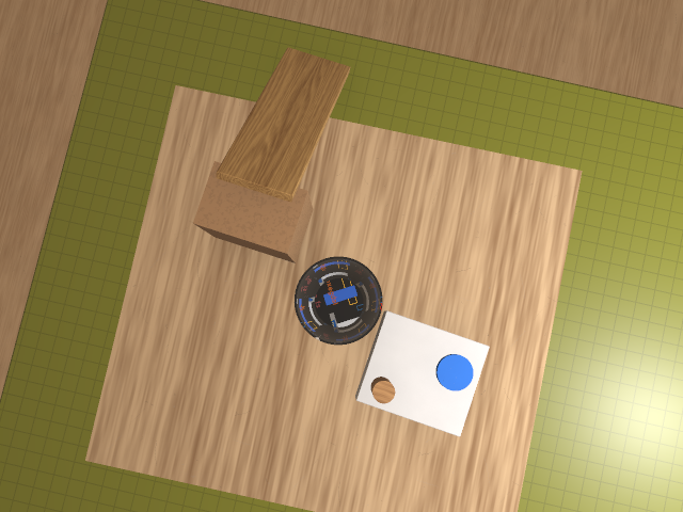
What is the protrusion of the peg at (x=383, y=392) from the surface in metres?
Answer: 0.041 m
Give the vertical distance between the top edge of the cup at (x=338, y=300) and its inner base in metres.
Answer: 0.079 m
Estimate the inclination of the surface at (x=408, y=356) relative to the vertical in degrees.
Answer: 90 degrees
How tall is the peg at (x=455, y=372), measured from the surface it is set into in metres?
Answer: 0.009 m
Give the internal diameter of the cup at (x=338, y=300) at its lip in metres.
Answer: 0.068 m
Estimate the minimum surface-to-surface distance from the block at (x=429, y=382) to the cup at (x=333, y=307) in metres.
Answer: 0.011 m
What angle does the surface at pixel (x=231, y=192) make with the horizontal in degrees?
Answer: 0 degrees
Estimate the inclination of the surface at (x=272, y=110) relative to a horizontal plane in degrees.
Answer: 37 degrees
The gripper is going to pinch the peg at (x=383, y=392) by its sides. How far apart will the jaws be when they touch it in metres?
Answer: 0.018 m
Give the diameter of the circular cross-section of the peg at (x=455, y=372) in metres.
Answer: 0.031 m
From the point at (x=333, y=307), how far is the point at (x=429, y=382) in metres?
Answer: 0.111 m
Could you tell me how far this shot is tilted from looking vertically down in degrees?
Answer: 5 degrees
